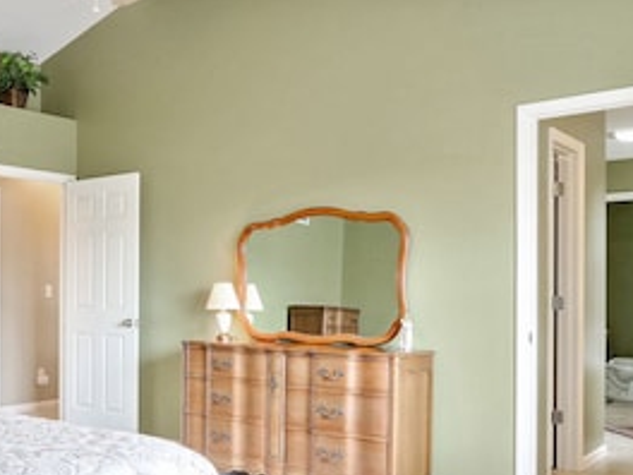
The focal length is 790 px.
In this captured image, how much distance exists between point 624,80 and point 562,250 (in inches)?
68.0

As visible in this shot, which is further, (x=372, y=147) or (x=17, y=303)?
(x=17, y=303)

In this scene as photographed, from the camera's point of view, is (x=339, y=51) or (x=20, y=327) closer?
(x=339, y=51)

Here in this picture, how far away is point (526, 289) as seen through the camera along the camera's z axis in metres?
4.44

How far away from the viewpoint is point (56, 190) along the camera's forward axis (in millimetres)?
7063

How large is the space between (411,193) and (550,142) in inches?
36.4

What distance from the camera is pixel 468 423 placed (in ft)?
14.8

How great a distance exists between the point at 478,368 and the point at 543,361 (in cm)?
65

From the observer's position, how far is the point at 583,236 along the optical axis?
19.3 ft

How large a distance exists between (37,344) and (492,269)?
13.9 feet

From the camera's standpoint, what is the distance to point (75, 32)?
6027 millimetres

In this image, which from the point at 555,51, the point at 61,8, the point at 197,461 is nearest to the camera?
the point at 197,461

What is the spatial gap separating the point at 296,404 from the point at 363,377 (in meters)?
0.46

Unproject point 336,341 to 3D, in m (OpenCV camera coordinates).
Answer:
(0.10, 0.62, 4.75)

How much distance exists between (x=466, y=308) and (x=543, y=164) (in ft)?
3.24

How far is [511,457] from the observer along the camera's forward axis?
4.40m

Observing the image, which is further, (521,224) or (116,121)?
(116,121)

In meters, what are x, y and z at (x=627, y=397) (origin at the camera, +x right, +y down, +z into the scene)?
(3.01, 1.62, 8.64)

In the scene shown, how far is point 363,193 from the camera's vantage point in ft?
15.9

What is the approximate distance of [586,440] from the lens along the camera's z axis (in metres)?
5.86

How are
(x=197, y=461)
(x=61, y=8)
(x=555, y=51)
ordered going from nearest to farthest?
(x=197, y=461) < (x=555, y=51) < (x=61, y=8)

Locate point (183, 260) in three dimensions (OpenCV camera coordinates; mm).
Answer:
(-938, 160, 5449)

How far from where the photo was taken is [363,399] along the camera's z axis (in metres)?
4.30
